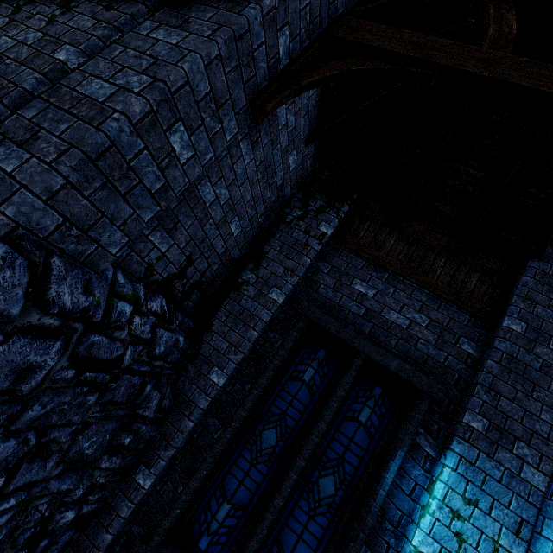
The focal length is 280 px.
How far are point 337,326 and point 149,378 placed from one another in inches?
106

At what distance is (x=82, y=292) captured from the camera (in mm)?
2078

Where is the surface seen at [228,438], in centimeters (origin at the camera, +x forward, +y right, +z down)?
(386, -67, 226)

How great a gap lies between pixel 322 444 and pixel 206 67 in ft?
15.3

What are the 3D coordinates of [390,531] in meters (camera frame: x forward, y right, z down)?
(3.33, 1.38, 3.08)

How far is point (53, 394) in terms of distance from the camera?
2148 millimetres

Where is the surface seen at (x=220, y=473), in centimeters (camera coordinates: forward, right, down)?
(404, -81, 288)

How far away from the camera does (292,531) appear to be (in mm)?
3693

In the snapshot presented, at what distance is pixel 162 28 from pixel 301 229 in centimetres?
319

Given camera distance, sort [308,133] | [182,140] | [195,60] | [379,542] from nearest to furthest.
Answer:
[195,60]
[182,140]
[379,542]
[308,133]

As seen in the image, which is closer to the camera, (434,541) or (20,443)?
(20,443)

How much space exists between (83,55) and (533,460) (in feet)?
20.1

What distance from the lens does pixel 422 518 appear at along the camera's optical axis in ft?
10.4

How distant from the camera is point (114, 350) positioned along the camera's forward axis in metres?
2.60

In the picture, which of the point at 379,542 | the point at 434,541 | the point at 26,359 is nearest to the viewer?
the point at 26,359

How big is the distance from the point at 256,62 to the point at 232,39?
364 millimetres

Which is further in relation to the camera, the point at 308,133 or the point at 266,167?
the point at 308,133

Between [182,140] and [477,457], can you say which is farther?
[477,457]

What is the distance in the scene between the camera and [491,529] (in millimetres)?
3049

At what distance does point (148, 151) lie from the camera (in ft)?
6.77

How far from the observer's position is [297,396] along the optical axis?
4.36 m

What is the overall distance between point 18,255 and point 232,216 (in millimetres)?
2612

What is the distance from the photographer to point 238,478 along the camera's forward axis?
3.99 m
